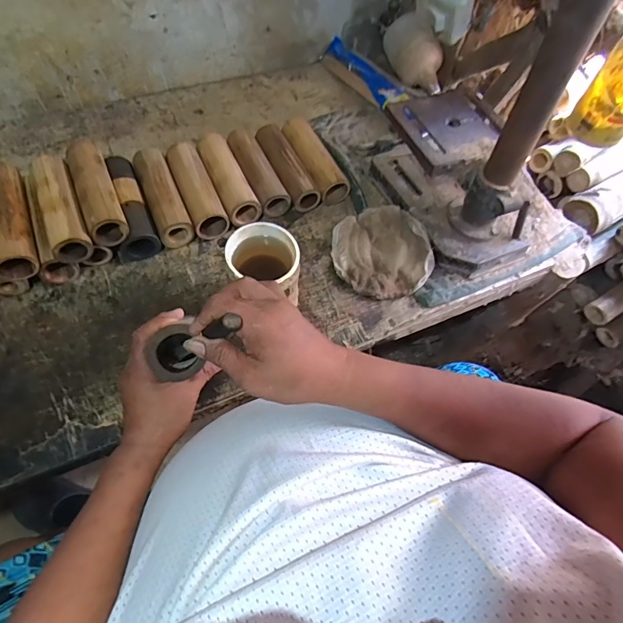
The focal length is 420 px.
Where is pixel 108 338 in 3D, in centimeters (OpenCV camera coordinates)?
(-28.9, 3.9, 59.4)

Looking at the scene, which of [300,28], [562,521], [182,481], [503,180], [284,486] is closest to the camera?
[562,521]

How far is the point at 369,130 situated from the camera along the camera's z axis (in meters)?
0.85

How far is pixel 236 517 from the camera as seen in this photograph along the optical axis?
0.964 feet

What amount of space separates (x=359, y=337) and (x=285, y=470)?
32.9 centimetres

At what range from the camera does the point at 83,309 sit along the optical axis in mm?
612

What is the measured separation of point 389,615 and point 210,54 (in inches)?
38.81

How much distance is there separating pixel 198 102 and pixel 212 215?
371 millimetres

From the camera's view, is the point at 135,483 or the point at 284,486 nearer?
the point at 284,486

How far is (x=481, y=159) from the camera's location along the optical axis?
632 millimetres

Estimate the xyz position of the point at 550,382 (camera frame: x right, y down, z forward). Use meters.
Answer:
(0.665, 0.198, 1.183)

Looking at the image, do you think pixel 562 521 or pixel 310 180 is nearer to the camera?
pixel 562 521

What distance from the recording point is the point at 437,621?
224mm

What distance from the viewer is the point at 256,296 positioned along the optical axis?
38.2cm

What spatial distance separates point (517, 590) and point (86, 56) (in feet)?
3.25

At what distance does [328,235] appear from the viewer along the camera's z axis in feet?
2.36

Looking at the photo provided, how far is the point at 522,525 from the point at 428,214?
529mm

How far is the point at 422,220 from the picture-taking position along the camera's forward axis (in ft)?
2.26

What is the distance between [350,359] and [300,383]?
52 millimetres

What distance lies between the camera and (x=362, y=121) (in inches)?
34.10

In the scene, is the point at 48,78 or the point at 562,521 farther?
the point at 48,78

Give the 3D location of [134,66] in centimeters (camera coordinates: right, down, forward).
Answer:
(-34.8, -48.1, 83.6)

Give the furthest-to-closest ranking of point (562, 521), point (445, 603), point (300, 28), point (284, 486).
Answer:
point (300, 28) > point (284, 486) > point (562, 521) > point (445, 603)
